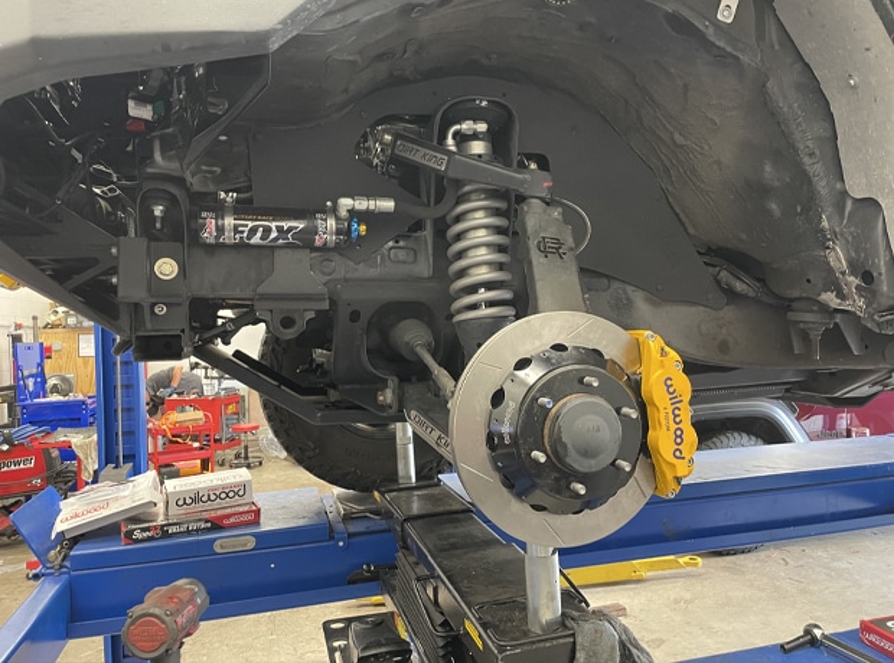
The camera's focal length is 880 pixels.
Operator: How broad is the coil spring?
Robot: About 0.11 meters.
Operator: Which is physically bigger? the wilwood product box at x=191, y=523 or the yellow wilwood brake caliper
Robot: The wilwood product box.
Operator: Tell me the distance from the camera to the wilwood product box at x=191, y=523.
Robot: About 2.09 meters.
Operator: What's the actual width across the brake rotor at x=563, y=410?
Robot: About 0.34 meters.
Operator: Tell me which of the coil spring and the yellow wilwood brake caliper is more distant from the lens.
Robot: The coil spring.
